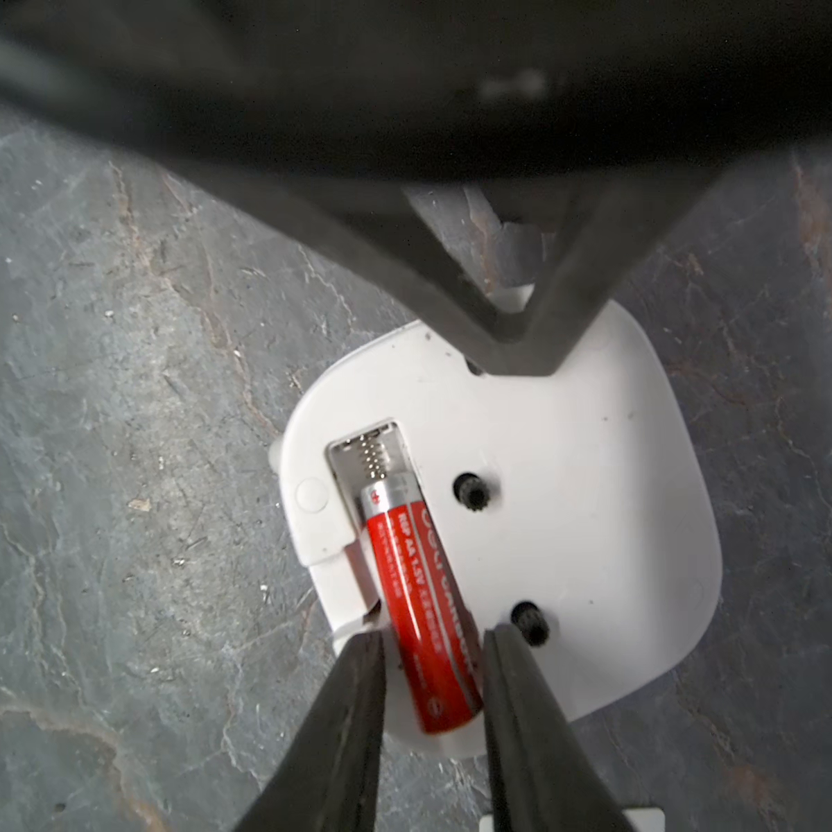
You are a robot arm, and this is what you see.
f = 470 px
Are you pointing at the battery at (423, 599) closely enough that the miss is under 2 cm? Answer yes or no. yes
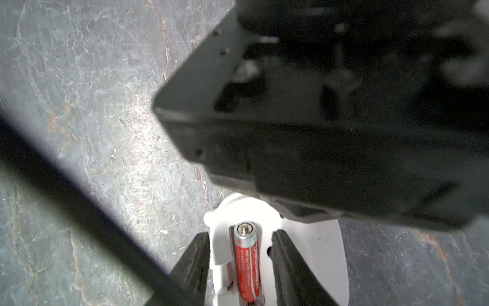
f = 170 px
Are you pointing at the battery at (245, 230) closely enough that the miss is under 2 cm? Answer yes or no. yes
